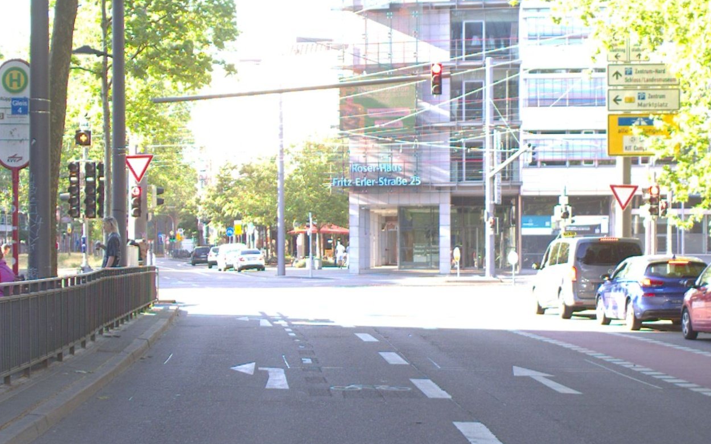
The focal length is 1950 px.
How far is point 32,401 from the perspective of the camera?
1715 cm

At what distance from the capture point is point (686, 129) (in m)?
54.6

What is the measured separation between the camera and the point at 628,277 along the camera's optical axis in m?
40.2

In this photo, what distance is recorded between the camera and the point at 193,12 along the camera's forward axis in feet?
128

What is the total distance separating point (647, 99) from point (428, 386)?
34144mm

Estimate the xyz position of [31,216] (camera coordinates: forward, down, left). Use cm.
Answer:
(2454, -6, 408)

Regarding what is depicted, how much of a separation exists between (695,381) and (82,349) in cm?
732

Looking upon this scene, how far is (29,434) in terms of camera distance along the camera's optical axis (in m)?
14.3

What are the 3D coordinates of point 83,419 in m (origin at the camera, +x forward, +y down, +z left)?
(16.68, 1.69, 2.33)

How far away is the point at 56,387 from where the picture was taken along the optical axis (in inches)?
737

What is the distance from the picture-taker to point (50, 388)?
18642mm

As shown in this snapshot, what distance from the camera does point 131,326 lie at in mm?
31239

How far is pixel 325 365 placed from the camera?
25570 mm

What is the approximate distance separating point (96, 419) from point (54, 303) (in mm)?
3930

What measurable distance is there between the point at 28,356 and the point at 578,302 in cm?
2665

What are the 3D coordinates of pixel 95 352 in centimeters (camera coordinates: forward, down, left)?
(2479, 165, 331)

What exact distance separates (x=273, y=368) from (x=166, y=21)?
52.8 feet

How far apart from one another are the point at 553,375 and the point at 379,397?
15.1 feet
